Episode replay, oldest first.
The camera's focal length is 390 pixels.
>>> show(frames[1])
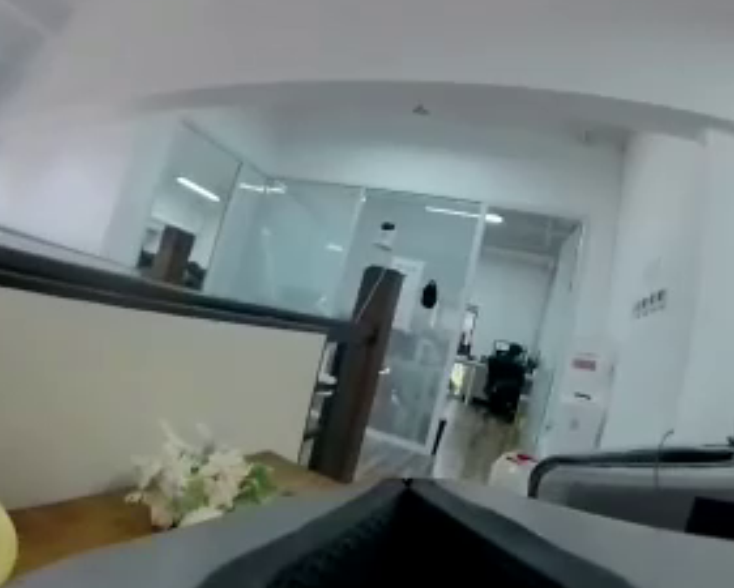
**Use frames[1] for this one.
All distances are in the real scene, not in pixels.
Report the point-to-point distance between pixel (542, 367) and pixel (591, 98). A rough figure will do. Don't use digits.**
Two hundred seventy-nine centimetres.

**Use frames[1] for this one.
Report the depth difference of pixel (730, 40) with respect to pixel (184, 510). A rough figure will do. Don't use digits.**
Seventy-one centimetres.

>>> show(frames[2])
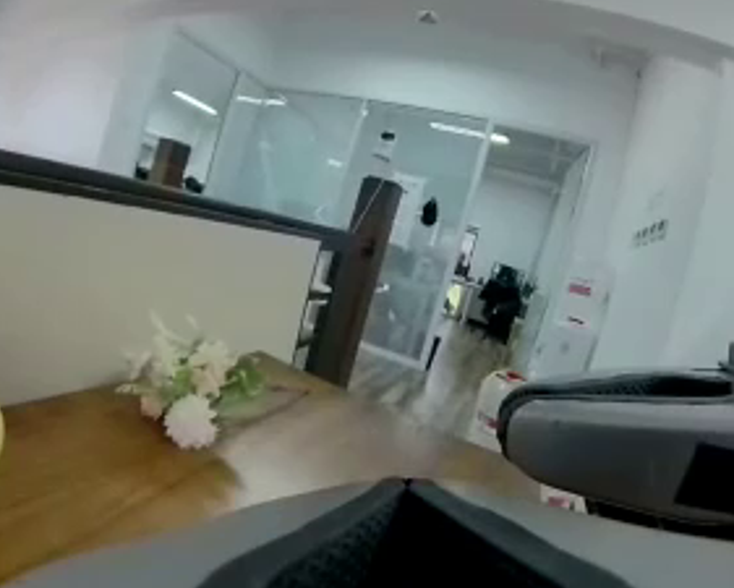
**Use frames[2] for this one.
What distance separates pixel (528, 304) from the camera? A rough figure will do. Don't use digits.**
Three hundred seventy-eight centimetres.

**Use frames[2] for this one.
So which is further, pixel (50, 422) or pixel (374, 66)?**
Pixel (374, 66).

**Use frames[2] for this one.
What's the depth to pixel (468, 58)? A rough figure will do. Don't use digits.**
Three hundred two centimetres.

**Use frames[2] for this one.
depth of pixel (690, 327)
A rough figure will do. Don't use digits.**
One hundred thirteen centimetres.

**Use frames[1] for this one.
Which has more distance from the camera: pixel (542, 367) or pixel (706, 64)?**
Pixel (542, 367).

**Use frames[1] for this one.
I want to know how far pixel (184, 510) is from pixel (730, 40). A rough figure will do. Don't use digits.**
Two hundred thirty-eight centimetres.

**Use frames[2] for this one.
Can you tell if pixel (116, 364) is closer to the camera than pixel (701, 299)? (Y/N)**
Y.

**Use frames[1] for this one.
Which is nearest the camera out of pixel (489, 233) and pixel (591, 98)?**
Pixel (591, 98).

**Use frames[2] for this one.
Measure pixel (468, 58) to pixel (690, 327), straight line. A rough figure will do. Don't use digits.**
Two hundred eighty-nine centimetres.

